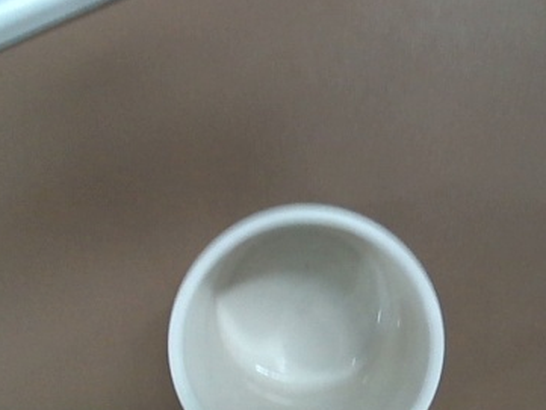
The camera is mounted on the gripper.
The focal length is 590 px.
**Question:** Checking: how far is the glossy white mug seen at (307, 339) from my camera right now? In cm, please. Format: JSON
**Answer:** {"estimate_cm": 28.3}

**Question:** Tell me the distance from the viewpoint to the point at (395, 185). In cm, please. Format: JSON
**Answer:** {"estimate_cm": 28.3}

**Question:** How much distance separates the camera from the point at (257, 37)? In cm, please. Format: JSON
**Answer:** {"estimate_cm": 28.7}

**Question:** the depth at the point at (200, 176)? In cm, please. Format: JSON
**Answer:** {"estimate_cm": 28.9}

**Question:** depth of the point at (478, 403)
In cm, please. Format: JSON
**Answer:** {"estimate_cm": 28.2}

